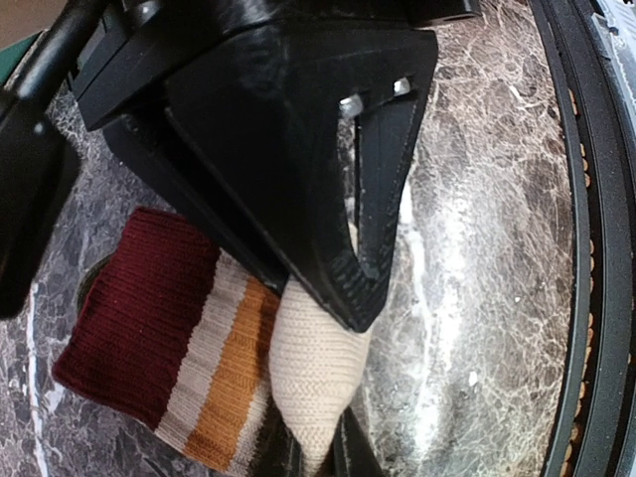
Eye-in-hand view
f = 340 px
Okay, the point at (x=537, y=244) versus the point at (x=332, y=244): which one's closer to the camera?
The point at (x=332, y=244).
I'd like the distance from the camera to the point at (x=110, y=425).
106 mm.
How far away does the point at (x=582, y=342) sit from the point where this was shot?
103 mm.
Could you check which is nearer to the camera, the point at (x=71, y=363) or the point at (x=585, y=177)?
The point at (x=71, y=363).
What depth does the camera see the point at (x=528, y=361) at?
104 mm.
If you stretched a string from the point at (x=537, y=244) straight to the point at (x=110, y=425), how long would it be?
185 mm.
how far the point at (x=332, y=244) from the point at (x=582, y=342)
120 mm.
